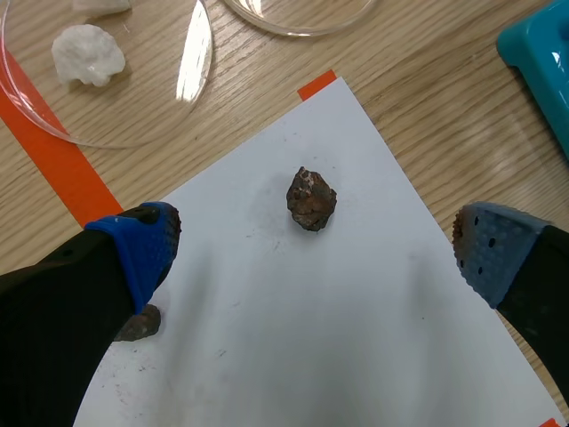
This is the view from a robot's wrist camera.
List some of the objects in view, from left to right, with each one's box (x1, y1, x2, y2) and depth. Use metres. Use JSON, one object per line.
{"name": "clear petri dish", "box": [0, 0, 212, 149], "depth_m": 0.156}
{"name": "orange tape", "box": [0, 53, 123, 227], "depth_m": 0.156}
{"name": "white rock", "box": [52, 24, 125, 86], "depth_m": 0.140}
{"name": "white paper sheet", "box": [76, 79, 563, 427], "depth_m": 0.167}
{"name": "brown rock", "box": [114, 304, 161, 342], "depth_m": 0.147}
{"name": "brown rock", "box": [286, 167, 337, 231], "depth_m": 0.142}
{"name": "orange tape", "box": [298, 69, 337, 101], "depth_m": 0.161}
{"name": "teal plastic tray", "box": [497, 0, 569, 157], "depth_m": 0.151}

